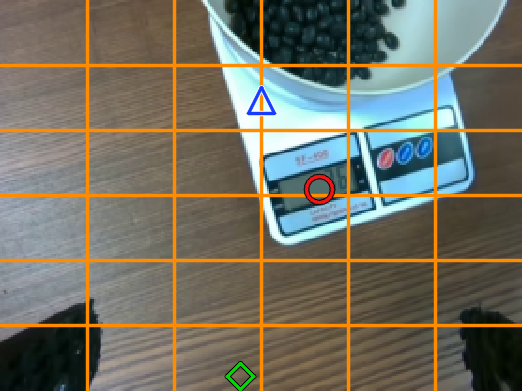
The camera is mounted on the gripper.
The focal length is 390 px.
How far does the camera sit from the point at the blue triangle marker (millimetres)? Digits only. 257
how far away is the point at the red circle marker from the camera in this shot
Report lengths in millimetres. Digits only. 261
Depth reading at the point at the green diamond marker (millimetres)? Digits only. 272
